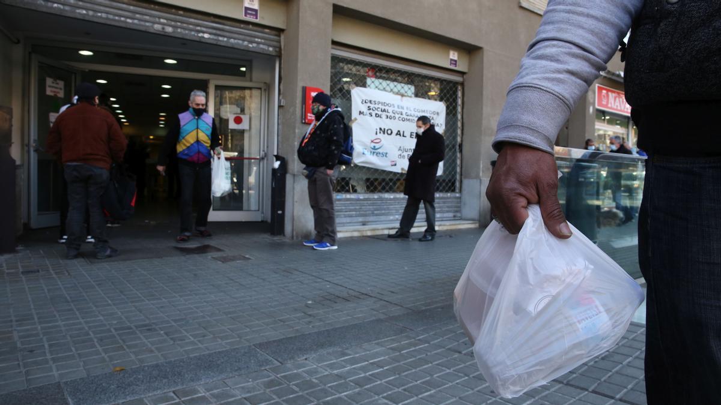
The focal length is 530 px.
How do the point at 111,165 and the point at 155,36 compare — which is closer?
the point at 111,165

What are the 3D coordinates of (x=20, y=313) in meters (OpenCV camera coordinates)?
(-2.48, 0.81, 3.87)

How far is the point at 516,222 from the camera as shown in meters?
1.37

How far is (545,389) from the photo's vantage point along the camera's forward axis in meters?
2.86

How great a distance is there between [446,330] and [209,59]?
23.0ft

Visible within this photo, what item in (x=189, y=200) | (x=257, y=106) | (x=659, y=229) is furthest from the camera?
(x=257, y=106)

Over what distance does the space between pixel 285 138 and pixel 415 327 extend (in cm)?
476

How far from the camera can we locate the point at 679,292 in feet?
4.29

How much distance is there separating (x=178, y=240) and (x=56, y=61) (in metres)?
3.59

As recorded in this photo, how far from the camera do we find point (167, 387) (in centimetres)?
275

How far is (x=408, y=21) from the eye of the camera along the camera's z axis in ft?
29.3

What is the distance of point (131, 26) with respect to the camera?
675 centimetres

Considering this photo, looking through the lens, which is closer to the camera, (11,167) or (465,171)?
(11,167)

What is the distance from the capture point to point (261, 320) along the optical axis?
3941mm

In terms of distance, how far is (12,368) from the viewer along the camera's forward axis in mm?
2914

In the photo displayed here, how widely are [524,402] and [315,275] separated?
306cm

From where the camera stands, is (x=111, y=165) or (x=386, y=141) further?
(x=386, y=141)

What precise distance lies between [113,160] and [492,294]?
571 centimetres

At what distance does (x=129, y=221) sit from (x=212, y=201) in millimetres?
1698

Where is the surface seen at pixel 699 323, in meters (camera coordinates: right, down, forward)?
(0.81, 0.29, 1.27)

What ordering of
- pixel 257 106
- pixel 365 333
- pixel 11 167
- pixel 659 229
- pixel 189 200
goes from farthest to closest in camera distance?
pixel 257 106 → pixel 189 200 → pixel 11 167 → pixel 365 333 → pixel 659 229

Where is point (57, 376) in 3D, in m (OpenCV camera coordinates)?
(-1.62, 0.93, 2.84)

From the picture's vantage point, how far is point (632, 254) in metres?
5.00
